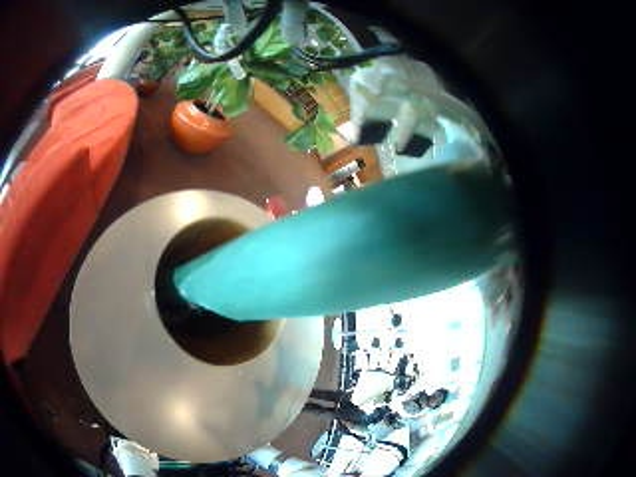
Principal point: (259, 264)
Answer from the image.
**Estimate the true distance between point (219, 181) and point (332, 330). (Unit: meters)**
around 2.96m

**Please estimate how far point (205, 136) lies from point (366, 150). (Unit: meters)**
around 6.96m

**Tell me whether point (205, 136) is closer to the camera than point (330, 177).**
yes

